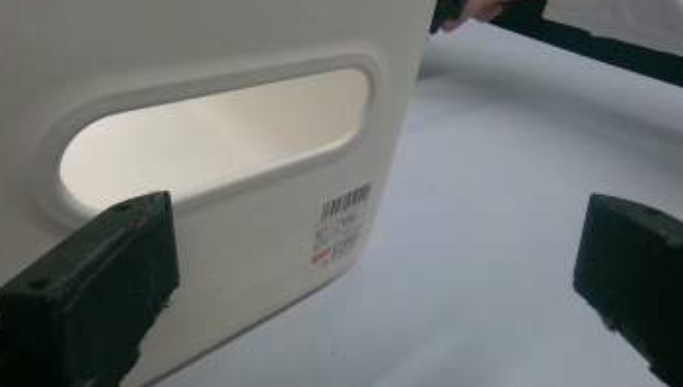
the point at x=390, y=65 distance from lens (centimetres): 15.1
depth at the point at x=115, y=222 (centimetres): 7.3
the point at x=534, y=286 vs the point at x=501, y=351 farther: point at x=534, y=286
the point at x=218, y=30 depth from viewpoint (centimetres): 10.0
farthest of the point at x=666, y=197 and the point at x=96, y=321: point at x=666, y=197
